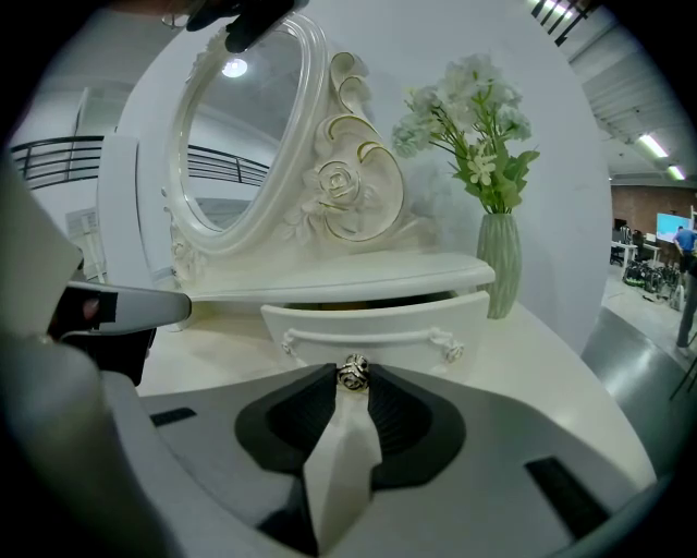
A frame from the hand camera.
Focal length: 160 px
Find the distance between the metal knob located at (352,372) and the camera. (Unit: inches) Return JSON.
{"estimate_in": 3.9}

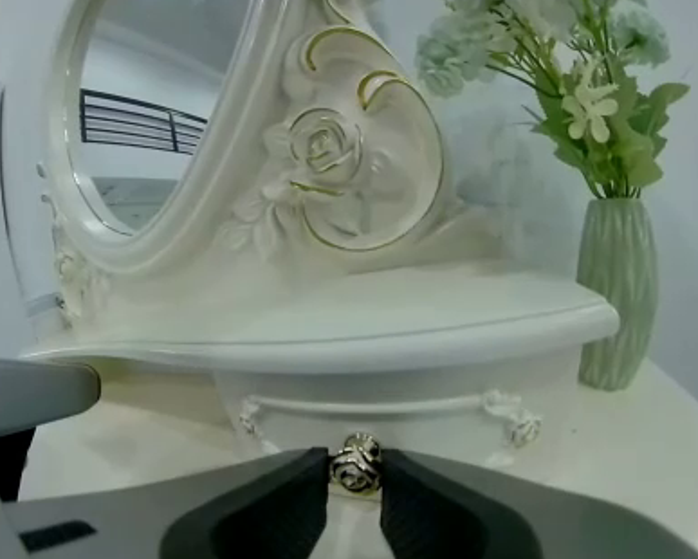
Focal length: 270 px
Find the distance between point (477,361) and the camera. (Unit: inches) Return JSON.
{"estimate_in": 2.8}

